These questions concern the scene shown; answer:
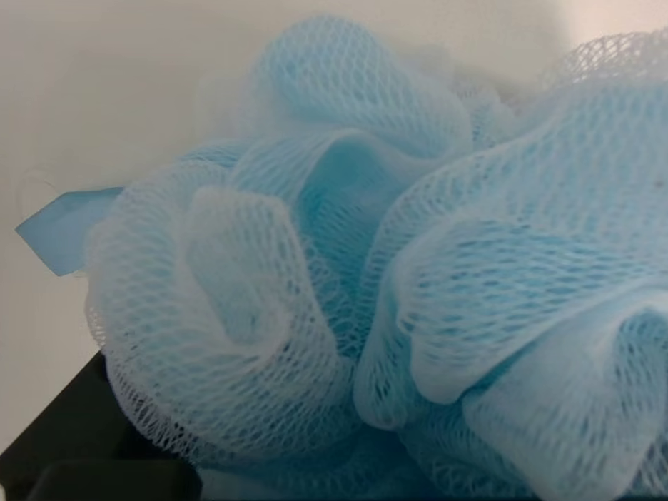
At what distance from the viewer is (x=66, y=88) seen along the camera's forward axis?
14.1 cm

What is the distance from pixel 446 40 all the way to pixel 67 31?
0.348 feet

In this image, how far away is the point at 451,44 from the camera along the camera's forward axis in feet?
0.388

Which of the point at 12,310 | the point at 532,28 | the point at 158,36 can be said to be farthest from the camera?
the point at 12,310

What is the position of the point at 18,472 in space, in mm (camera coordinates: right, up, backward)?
(-42, -30, -65)

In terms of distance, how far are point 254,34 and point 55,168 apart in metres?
0.075

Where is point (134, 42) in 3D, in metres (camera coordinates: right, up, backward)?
(-0.056, 0.058, -0.134)

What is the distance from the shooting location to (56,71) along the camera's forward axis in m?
0.140

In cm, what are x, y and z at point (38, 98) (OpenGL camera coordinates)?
(-8.7, 4.5, -14.3)

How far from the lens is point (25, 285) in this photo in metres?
0.159

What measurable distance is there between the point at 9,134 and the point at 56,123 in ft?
0.051

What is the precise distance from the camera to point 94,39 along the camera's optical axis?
136 mm

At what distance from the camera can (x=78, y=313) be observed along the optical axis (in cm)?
15.8

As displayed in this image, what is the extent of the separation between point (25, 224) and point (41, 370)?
5.1 centimetres

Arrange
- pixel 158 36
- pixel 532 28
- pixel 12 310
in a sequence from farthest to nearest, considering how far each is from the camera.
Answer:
pixel 12 310 → pixel 158 36 → pixel 532 28

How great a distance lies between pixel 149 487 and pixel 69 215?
11.6 cm

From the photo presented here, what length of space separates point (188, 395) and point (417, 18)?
105mm

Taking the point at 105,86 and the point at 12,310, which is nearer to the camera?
the point at 105,86

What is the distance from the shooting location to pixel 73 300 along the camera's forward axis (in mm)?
158

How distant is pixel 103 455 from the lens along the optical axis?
6.6cm

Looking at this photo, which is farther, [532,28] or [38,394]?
[38,394]

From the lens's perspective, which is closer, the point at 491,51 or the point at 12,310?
the point at 491,51

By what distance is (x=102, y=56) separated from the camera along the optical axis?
137 millimetres
